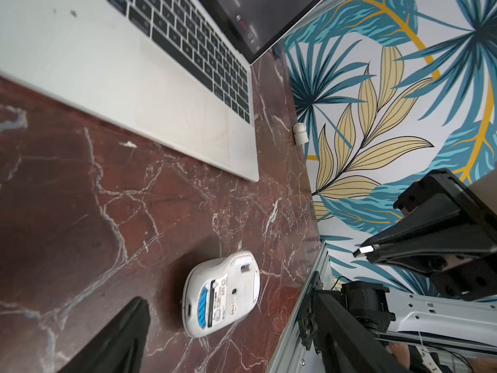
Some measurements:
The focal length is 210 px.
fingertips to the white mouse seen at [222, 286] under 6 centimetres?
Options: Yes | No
No
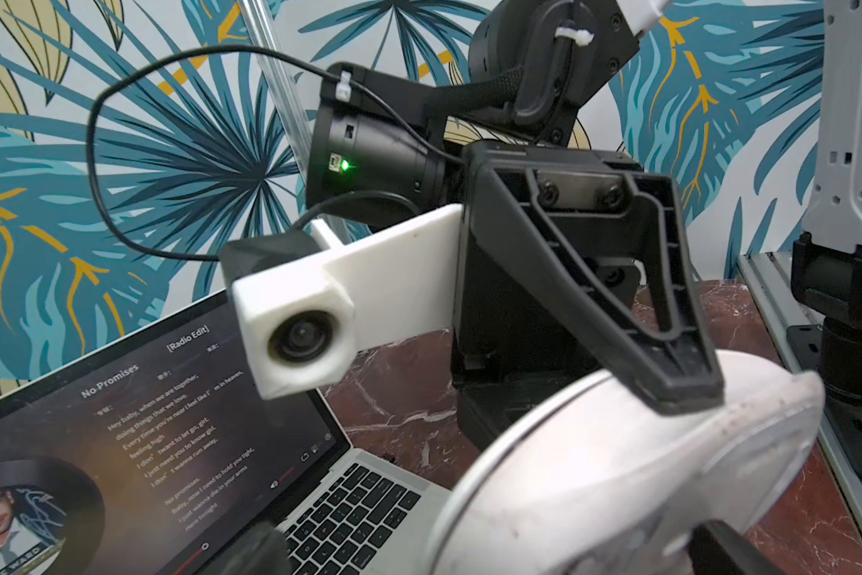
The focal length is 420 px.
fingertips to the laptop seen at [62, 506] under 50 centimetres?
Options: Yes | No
Yes
